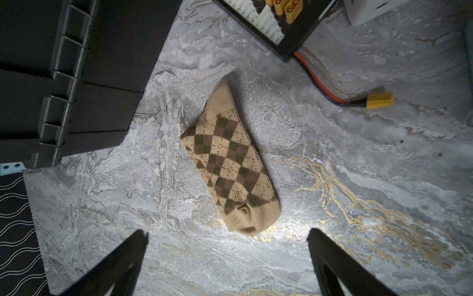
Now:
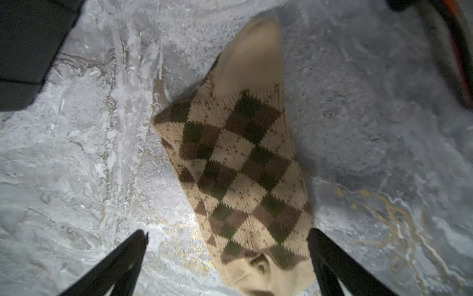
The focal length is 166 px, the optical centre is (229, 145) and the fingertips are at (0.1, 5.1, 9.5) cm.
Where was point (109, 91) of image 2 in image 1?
[159, 127]
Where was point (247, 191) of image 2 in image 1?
[231, 167]
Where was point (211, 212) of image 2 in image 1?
[215, 183]
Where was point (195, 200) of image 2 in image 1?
[206, 179]
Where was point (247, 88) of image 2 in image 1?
[219, 113]
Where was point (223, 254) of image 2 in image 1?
[225, 208]
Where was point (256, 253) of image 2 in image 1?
[240, 202]
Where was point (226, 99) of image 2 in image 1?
[211, 120]
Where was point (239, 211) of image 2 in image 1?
[228, 179]
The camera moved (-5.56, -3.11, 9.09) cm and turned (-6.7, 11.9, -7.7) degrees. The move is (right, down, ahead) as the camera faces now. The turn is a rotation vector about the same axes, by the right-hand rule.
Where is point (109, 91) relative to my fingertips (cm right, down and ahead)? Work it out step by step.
Match in image 1: (159, 127)
Lens distortion: small
Without the rotation = (159, 127) rotated by (6.7, -11.9, 7.7) degrees = (116, 90)
Shift in x = 116 - 109 = 7 px, too small to triangulate
Depth: about 13.9 cm
Right of the camera: about -10.1 cm
Down from the camera: about -4.2 cm
Offset = (right, down, depth) - fingertips = (-10.1, -4.2, 13.9) - (0.1, 5.1, 9.5) = (-10.2, -9.3, 4.4) cm
Between the fingers? no
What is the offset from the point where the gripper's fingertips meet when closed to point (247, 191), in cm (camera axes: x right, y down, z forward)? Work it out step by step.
Match in image 1: (231, 167)
Lens distortion: small
Without the rotation = (231, 167) rotated by (6.7, -11.9, 7.7) degrees = (195, 145)
Shift in x = 195 - 247 = -52 px
Pixels from centre = 195 - 229 = -34 px
Depth = (focal length * move right - pixels from centre * move ahead) / shift = (166 * (-5.56) - (-34) * 9.09) / (-52) = (-922.96 - (-309.06)) / (-52) = -613.9 / (-52) = 11.8 cm
Right of the camera: about 1.2 cm
Down from the camera: about 3.1 cm
Offset = (right, down, depth) - fingertips = (1.2, 3.1, 11.8) - (0.1, 5.1, 9.5) = (1.1, -2.0, 2.3) cm
Between the fingers? no
